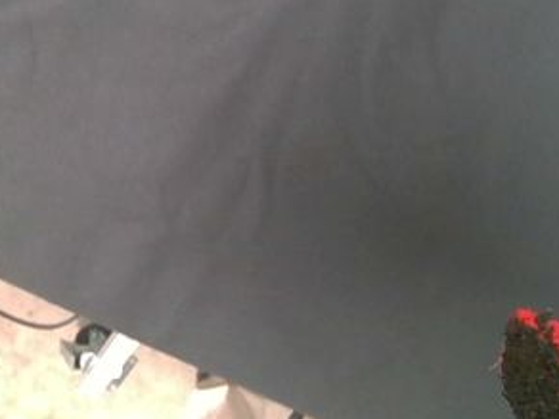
Is point (447,266) set back farther from the camera than point (146,52)? Return a boolean. Answer: True
Find the depth of point (27,389). Answer: About 150.7 cm.
I want the one farther from the camera, point (186,88) or point (471,264). Answer: Point (471,264).
Depth reading at point (339,199)? Answer: About 25.6 cm.
How far into the scene is point (491,138), counting from the camera? Answer: About 24.9 cm.
If I drew a straight line from point (339,199) to point (27,389), how long would it be? Answer: About 141.5 cm.
What is the distance between point (471,264) and point (491,138), measured point to point? Answer: About 4.9 cm.
